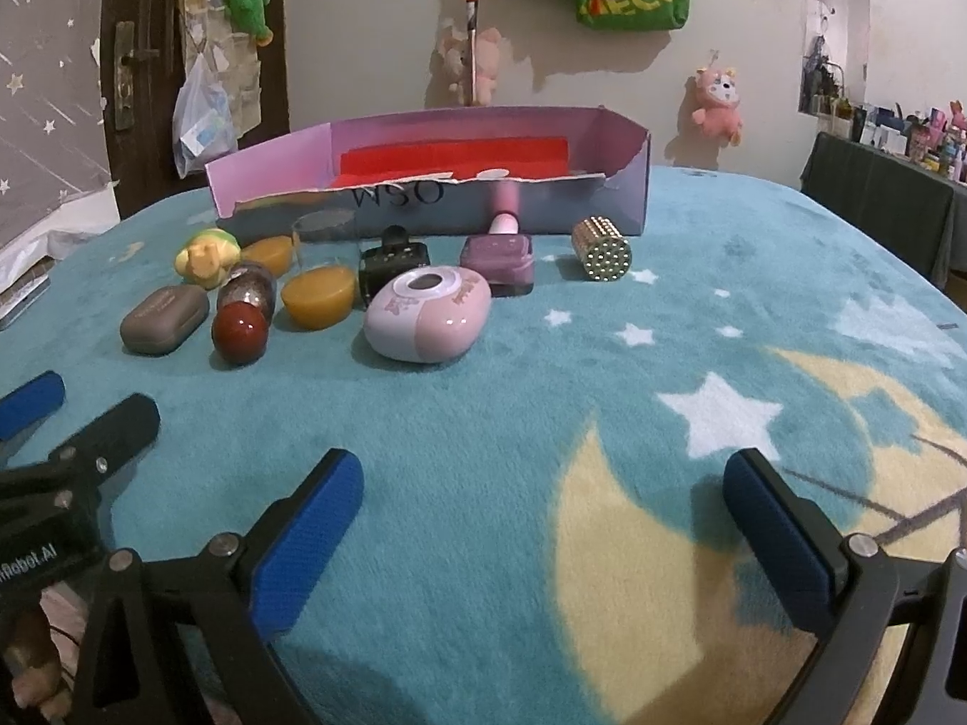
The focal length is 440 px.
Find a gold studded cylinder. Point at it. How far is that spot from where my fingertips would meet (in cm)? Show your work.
Where the fingertips would meet: at (545, 448), depth ≈ 12.9 cm
Gold studded cylinder: at (601, 250), depth ≈ 21.1 cm
Forward = object depth − fingertip depth = 21.1 − 12.9 = 8.2 cm
Right of the fingertips ≈ 2.8 cm
Down from the fingertips ≈ -7.5 cm
Straight-line distance = √(forward² + right² + down²) = √(8.2² + 2.8² + (-7.5)²) = 11.5 cm
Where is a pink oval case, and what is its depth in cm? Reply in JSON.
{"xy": [427, 315], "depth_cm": 14.9}
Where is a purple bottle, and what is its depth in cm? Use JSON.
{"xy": [502, 257], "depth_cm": 20.1}
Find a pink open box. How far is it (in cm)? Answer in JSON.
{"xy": [427, 136], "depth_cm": 43.3}
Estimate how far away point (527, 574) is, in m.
0.090
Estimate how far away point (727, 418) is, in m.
0.134
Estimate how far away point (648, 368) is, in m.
0.158
